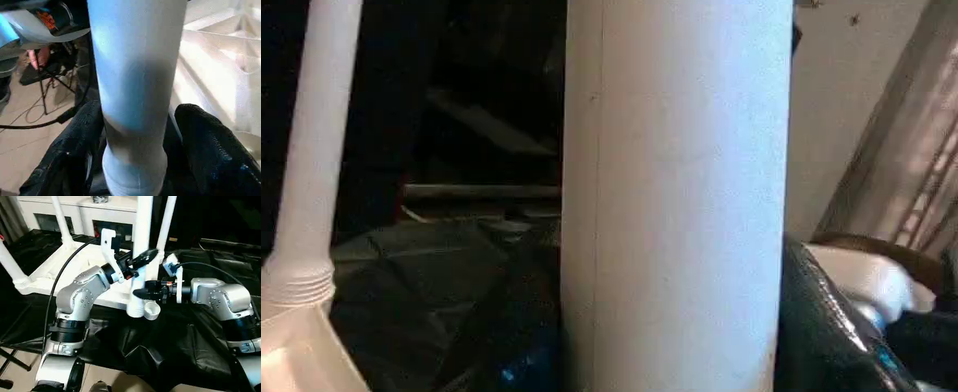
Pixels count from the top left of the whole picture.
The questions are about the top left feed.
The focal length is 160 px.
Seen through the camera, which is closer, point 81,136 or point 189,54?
point 81,136

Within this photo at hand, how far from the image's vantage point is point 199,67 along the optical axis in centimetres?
28.2

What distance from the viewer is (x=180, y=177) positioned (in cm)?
18.9

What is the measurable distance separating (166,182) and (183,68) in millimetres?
193

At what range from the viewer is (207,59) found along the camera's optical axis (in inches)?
11.36

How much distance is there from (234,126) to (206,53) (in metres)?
0.16

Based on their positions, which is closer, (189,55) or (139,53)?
(139,53)

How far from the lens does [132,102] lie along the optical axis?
64 mm

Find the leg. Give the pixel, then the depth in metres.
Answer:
(134, 81), 0.059 metres

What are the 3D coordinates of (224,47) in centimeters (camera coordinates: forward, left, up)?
(30.0, -17.9, 9.9)

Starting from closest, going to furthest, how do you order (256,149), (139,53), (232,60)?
(139,53) → (256,149) → (232,60)

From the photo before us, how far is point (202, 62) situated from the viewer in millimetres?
288

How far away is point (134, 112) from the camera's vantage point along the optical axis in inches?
2.66

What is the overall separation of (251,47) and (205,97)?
141 mm

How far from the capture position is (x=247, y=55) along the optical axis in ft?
0.88

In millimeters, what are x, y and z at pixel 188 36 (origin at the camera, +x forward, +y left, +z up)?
(350, -128, 138)

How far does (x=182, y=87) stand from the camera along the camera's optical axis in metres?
0.26
